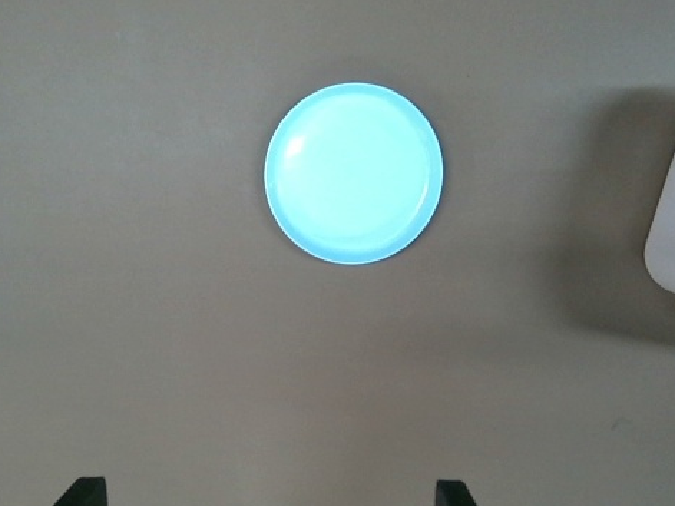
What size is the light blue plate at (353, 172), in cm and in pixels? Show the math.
Real size ≈ 18.6 cm
Opposite edges: (353, 83), (353, 264)
Size in pixels = 264 − 83 = 181 px
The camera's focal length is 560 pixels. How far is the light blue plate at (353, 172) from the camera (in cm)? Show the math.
Distance = focal length × real size ÷ size in pixels = 560 × 18.6 ÷ 181 = 57.5 cm
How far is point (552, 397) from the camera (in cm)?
63.2
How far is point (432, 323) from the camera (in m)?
0.625
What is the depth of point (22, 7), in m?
0.587
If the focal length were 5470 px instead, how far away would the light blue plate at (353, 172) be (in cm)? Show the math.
Distance = focal length × real size ÷ size in pixels = 5470 × 18.6 ÷ 181 = 562.1 cm
